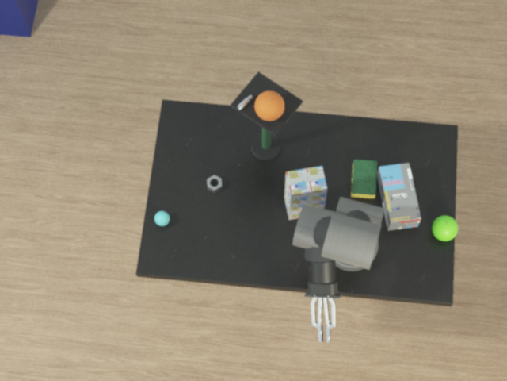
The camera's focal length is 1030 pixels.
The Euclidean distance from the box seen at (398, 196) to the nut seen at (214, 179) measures 50 centimeters.
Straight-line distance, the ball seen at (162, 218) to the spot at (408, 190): 66 centimeters.
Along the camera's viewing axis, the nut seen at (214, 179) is 281 centimeters out.
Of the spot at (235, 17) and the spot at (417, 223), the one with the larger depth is the spot at (235, 17).
